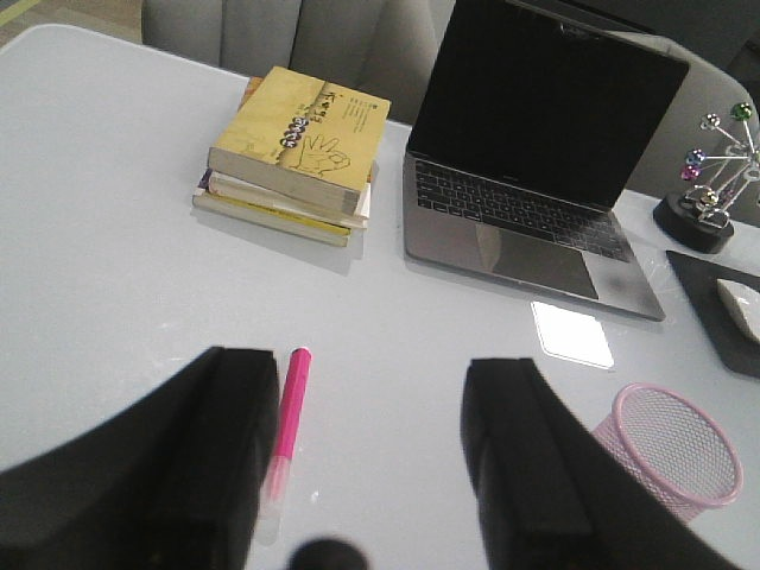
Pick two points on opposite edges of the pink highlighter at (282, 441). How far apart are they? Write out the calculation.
Actual span: about 13.8 cm
Endpoints: (263, 544), (300, 348)
Apparent span = sqrt((300 - 263)^2 + (544 - 348)^2) = 199 px
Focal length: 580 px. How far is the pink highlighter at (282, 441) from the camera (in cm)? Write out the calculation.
Distance from the camera = focal length * actual span / apparent span = 580 * 13.8 / 199 = 40.2 cm
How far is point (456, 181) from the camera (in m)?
0.733
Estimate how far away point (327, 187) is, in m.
0.541
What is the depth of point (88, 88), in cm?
65.0
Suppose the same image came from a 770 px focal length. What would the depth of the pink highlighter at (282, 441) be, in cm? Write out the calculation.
Distance from the camera = focal length * actual span / apparent span = 770 * 13.8 / 199 = 53.4 cm
